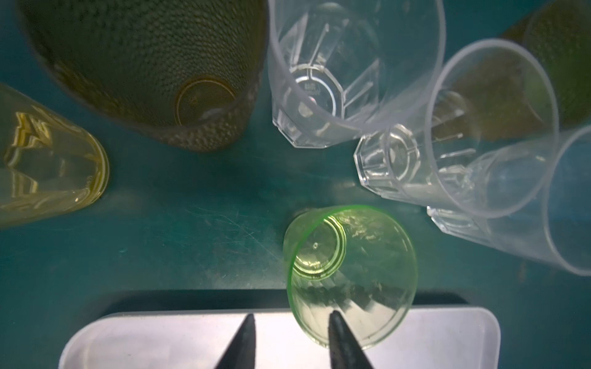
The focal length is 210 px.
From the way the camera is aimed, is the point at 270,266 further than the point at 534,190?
Yes

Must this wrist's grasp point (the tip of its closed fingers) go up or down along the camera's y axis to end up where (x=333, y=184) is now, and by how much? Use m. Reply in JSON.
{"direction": "up", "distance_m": 0.066}

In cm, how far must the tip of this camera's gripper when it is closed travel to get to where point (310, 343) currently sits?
11.4

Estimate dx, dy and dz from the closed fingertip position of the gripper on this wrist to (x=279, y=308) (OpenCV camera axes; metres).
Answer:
(-0.009, 0.035, 0.086)

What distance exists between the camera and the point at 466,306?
211 mm

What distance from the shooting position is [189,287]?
16.6cm

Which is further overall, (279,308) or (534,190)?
(279,308)

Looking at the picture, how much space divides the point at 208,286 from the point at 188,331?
0.04 metres

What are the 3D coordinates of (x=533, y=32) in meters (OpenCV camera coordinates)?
(0.141, -0.093, 0.121)

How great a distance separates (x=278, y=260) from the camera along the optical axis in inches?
7.04

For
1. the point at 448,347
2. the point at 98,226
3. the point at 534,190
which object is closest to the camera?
the point at 534,190

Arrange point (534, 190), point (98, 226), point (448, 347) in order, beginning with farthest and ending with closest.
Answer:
point (448, 347), point (98, 226), point (534, 190)

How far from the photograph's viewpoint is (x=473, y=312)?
0.701 feet

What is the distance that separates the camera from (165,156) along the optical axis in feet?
0.52

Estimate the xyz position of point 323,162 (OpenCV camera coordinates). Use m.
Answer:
(0.028, -0.033, 0.182)

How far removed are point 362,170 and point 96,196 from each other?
20.3cm

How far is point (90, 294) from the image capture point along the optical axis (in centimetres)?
15.3

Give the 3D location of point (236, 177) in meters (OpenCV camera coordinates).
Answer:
(-0.045, -0.019, 0.169)

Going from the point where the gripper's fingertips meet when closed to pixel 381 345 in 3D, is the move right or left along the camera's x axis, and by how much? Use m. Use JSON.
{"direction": "right", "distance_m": 0.088}

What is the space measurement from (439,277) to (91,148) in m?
0.31

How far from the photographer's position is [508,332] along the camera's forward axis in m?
0.23

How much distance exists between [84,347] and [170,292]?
0.07 meters

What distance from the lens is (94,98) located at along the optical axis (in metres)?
0.07

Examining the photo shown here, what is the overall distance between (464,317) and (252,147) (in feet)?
0.87

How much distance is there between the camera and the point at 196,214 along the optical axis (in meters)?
0.17

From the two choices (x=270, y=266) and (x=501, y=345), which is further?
(x=501, y=345)
